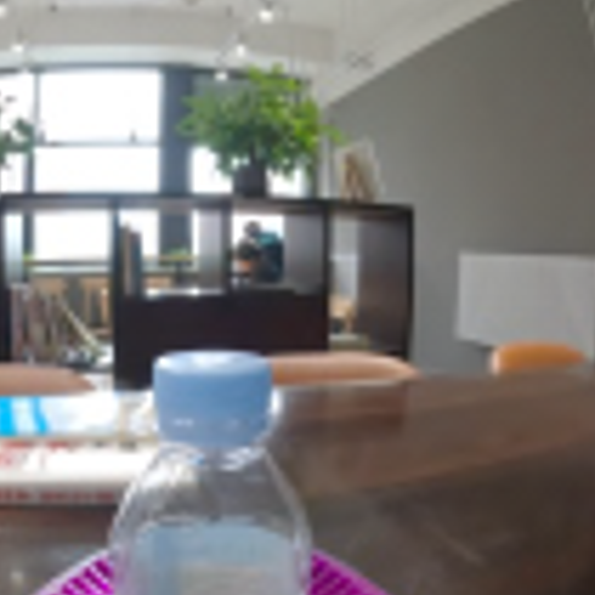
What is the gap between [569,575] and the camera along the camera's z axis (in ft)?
0.890

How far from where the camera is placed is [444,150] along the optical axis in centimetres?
415.5

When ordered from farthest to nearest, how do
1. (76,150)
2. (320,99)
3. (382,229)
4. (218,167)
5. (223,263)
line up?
(320,99) > (76,150) > (382,229) > (218,167) > (223,263)

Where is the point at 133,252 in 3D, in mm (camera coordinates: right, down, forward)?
(-506, -149, 1488)

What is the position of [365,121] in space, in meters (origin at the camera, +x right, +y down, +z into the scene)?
(0.814, -1.960, 5.290)

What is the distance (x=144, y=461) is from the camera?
1.315 feet

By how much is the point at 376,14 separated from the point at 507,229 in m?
3.036

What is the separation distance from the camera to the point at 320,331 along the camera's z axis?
5.676 feet

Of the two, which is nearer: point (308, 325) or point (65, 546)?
point (65, 546)

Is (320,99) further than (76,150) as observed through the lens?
Yes

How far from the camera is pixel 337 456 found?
1.666ft

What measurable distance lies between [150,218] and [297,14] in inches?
123.20

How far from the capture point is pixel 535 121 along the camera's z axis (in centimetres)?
315.4

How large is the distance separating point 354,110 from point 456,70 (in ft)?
5.824

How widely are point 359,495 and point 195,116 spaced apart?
167.2 cm

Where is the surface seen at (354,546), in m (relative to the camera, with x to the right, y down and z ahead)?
(0.047, 0.177, 0.327)

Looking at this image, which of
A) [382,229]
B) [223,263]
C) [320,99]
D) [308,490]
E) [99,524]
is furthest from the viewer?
[320,99]

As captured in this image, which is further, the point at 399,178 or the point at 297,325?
the point at 399,178

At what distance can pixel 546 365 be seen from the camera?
3.488 feet

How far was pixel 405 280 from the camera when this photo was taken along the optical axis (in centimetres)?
188.9

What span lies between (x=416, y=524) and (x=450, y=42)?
454.6 cm

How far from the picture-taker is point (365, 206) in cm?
174.4

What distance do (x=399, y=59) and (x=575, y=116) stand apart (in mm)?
2316
